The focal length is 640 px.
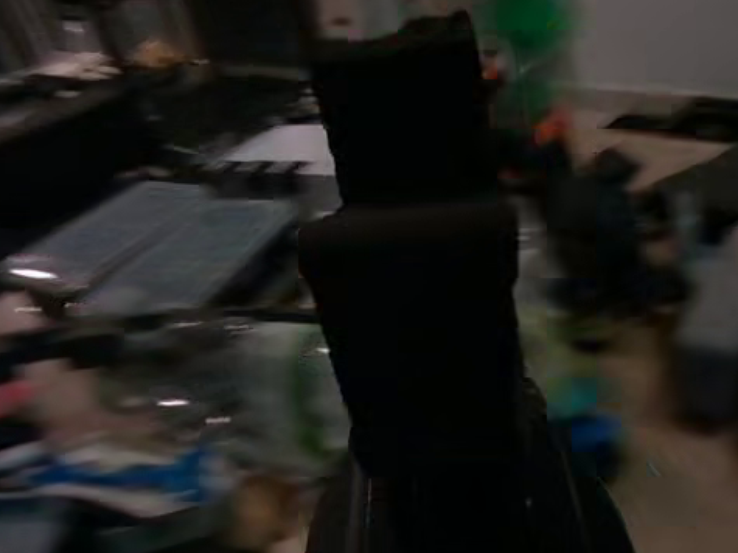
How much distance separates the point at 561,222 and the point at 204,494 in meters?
0.230

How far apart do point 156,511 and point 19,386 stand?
0.177m

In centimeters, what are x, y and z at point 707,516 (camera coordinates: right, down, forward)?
(13.9, 9.8, 24.6)

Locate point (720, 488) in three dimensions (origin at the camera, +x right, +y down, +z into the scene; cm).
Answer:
(15.0, 9.0, 25.7)

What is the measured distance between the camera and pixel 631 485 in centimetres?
26.8

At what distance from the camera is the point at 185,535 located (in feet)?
0.936

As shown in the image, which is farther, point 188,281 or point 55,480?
point 188,281

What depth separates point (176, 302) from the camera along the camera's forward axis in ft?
1.282

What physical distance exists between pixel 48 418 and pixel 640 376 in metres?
0.331

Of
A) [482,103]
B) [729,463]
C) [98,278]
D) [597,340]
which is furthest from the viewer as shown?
[98,278]

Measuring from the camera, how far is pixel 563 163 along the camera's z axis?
1.188 ft

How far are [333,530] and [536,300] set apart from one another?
0.307 metres

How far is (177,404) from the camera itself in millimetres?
357

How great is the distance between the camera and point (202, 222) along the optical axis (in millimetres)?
489

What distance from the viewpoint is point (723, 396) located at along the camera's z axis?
0.279m

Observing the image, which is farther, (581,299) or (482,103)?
(581,299)

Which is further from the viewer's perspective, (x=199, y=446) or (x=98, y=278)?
(x=98, y=278)

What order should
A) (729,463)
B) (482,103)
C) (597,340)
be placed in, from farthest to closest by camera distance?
1. (597,340)
2. (729,463)
3. (482,103)

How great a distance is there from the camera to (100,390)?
14.71 inches

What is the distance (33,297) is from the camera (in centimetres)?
49.9

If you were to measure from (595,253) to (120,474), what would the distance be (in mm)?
272

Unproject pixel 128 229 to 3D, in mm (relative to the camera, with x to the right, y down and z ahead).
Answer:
(-187, -37, 503)

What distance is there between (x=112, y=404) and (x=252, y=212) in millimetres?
182
